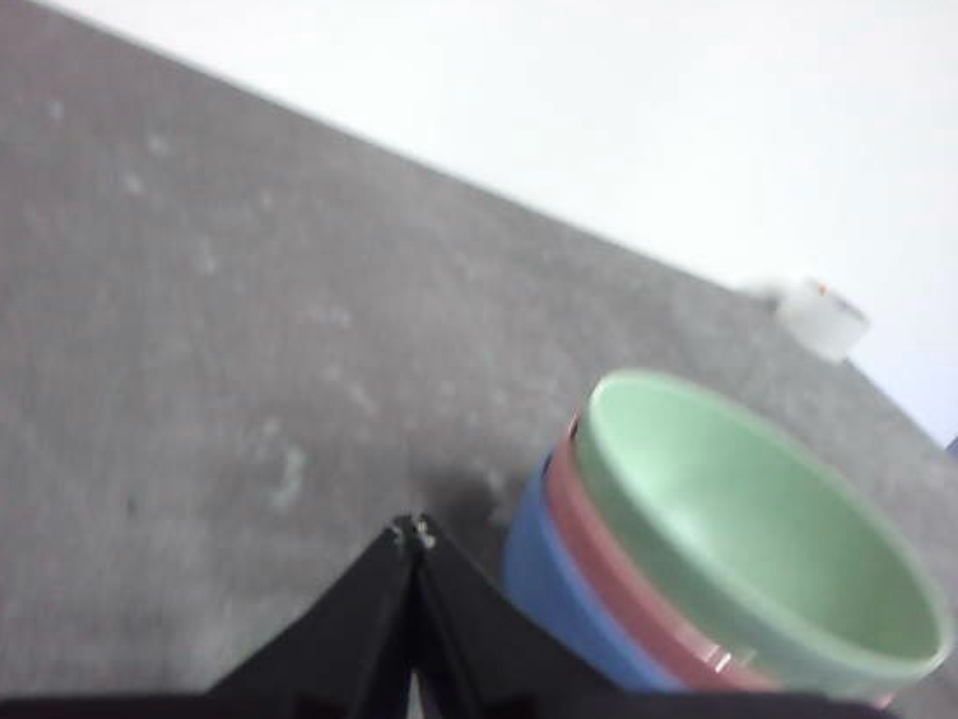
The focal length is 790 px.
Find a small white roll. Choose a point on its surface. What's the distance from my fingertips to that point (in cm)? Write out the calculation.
Where the fingertips would meet: at (412, 541), depth ≈ 13.3 cm
Small white roll: at (819, 316), depth ≈ 105.2 cm
Forward = object depth - fingertip depth = 105.2 - 13.3 = 91.9 cm
Right of the fingertips ≈ 53.7 cm
Down from the fingertips ≈ -11.3 cm
Total distance = √(forward² + right² + down²) = √(91.9² + 53.7² + (-11.3)²) = 107.0 cm
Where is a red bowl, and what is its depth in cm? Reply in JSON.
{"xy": [616, 575], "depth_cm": 25.1}
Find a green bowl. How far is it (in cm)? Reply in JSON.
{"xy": [747, 529], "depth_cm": 36.6}
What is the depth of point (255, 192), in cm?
58.9
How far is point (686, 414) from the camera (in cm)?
35.3
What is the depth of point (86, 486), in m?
0.30
